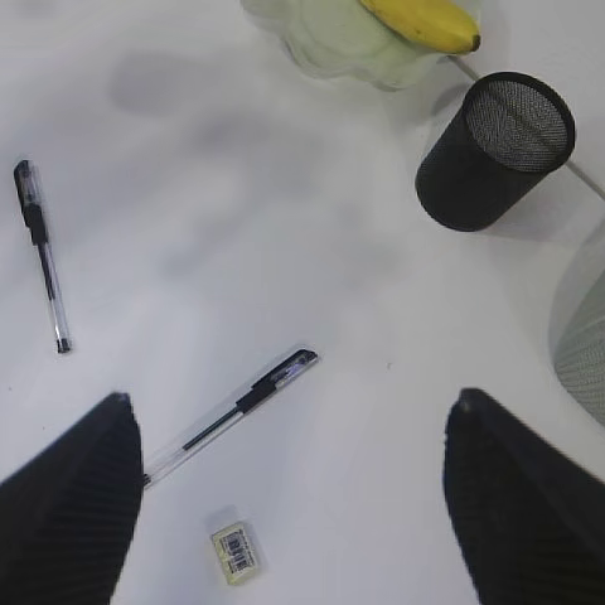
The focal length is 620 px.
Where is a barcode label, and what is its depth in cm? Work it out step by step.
Position in the image: (235, 552)
Endpoints: (232, 535), (242, 568)
Size in the image = sqrt((242 - 232)^2 + (568 - 535)^2) = 34 px
Physical size: about 2.1 cm
Distance = focal length * physical size / size in the image = 620 * 2.1 / 34 = 38.3 cm
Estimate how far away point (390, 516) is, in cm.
43.2
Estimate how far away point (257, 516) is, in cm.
42.0
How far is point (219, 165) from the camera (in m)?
0.505
